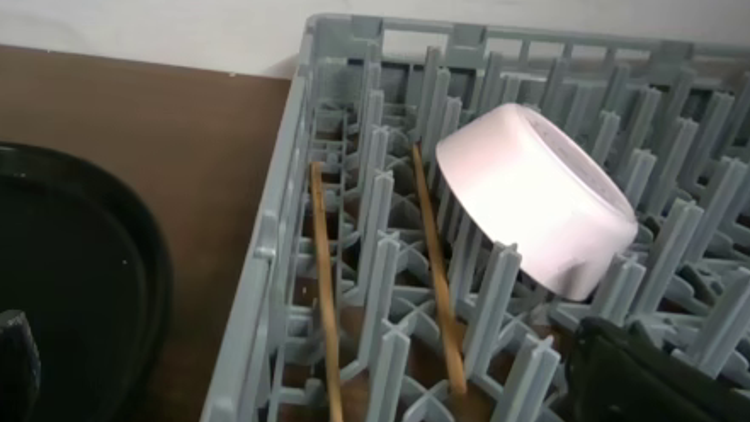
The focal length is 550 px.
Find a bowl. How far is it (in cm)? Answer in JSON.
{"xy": [538, 191], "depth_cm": 27.8}
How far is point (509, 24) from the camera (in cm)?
57.2
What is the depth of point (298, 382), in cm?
28.0
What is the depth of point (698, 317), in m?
0.328
